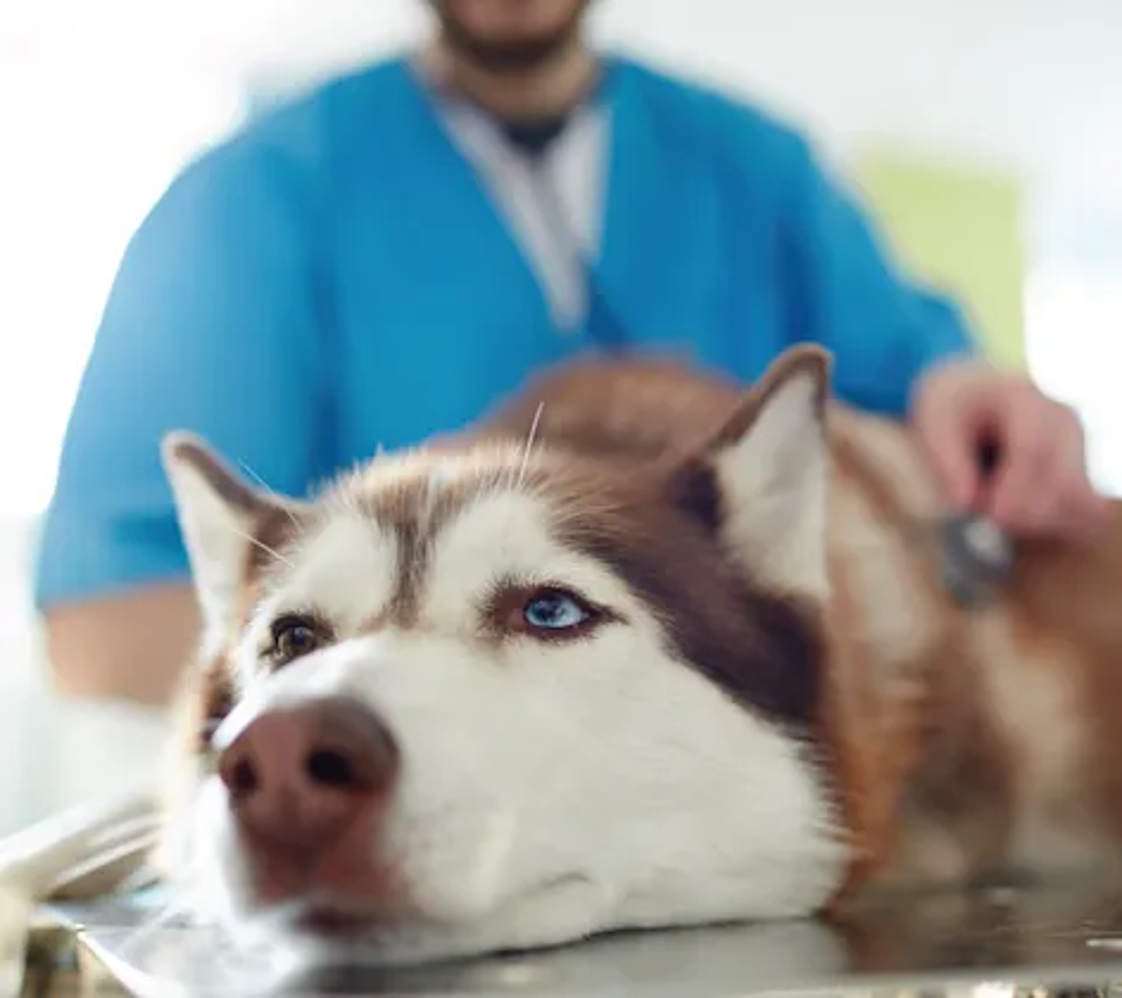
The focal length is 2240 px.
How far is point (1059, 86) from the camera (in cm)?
182.8
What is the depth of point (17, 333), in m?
1.460
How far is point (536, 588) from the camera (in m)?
1.127
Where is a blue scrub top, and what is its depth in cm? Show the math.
Location: (443, 300)
Edges: (86, 379), (849, 207)
Apparent size = √((849 − 86)² + (379 − 207)²) = 782 px
True size ≈ 52.0 cm
Distance = focal length × true size ÷ apparent size = 2240 × 52.0 ÷ 782 = 149.0 cm
